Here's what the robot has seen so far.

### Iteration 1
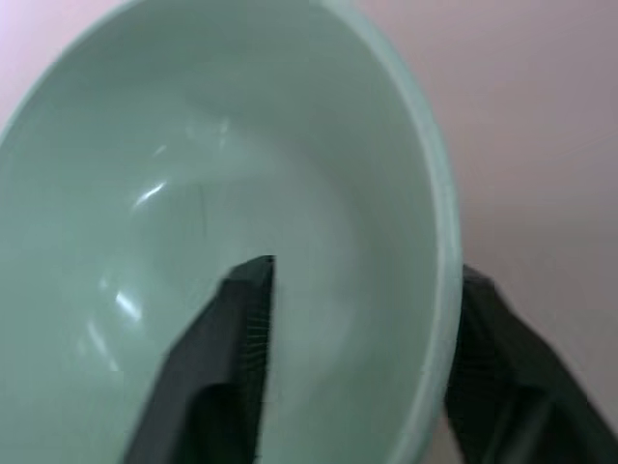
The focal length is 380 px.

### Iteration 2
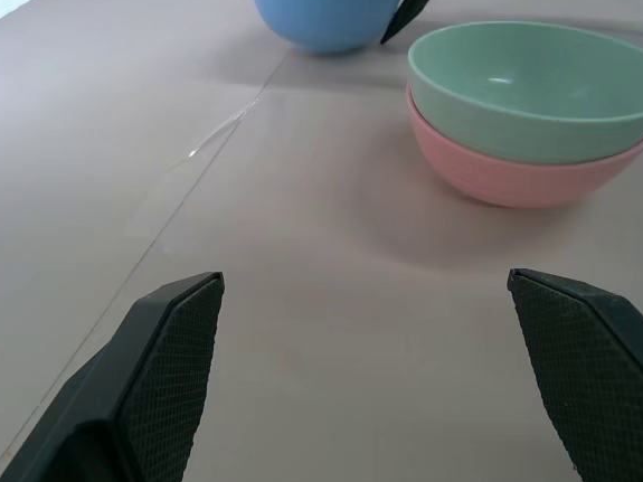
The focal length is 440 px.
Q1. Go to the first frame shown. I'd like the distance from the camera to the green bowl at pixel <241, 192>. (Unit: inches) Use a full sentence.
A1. Relative to the camera, the green bowl at pixel <241, 192> sits at a depth of 5.0 inches.

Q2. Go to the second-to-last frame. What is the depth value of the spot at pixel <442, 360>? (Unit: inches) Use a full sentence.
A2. By my estimate, the spot at pixel <442, 360> is 2.6 inches from the camera.

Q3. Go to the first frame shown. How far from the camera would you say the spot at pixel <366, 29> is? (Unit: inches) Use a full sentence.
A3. The spot at pixel <366, 29> appears at a camera distance of 2.6 inches.

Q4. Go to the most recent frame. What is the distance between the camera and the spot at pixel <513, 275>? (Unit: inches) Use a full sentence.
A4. The spot at pixel <513, 275> lies at roughly 4.0 inches from the camera.

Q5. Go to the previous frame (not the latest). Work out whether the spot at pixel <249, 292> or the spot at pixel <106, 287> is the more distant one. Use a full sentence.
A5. Looking at the spot at pixel <249, 292> and the spot at pixel <106, 287>, the one further back is the spot at pixel <106, 287>.

